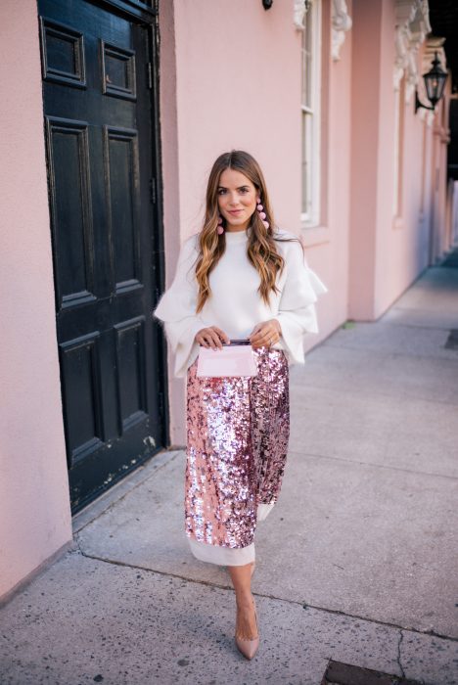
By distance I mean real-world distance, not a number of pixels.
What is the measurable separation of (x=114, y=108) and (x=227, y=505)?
216 cm

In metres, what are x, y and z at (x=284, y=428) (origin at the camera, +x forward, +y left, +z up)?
(2.62, -0.22, -0.34)

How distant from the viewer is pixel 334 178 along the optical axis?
7.45 meters

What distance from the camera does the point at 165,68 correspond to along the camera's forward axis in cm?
376

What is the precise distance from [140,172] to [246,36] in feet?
5.36

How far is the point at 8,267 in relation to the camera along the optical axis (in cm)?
256

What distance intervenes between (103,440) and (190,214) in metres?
1.43

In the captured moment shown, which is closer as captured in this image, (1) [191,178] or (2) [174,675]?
(2) [174,675]

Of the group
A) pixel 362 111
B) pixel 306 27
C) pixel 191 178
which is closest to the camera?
pixel 191 178

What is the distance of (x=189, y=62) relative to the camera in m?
3.86

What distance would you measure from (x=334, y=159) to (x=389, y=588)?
219 inches

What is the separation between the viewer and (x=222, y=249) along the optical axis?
8.13 feet

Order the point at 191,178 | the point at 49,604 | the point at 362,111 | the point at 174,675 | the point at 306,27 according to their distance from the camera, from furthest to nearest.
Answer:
the point at 362,111 > the point at 306,27 > the point at 191,178 > the point at 49,604 > the point at 174,675

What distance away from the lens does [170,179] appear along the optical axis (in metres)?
3.87

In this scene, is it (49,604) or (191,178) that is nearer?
(49,604)

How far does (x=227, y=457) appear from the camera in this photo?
2.43 meters

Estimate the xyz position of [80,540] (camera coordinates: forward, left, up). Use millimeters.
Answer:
(3139, 700, -936)

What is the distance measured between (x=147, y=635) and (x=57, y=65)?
7.99ft

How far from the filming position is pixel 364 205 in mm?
8180

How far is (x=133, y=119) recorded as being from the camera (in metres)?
3.64

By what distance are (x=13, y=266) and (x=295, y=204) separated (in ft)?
12.8

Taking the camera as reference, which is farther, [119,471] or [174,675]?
[119,471]

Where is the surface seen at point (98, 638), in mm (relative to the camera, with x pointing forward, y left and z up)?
(2445, 481, -1089)
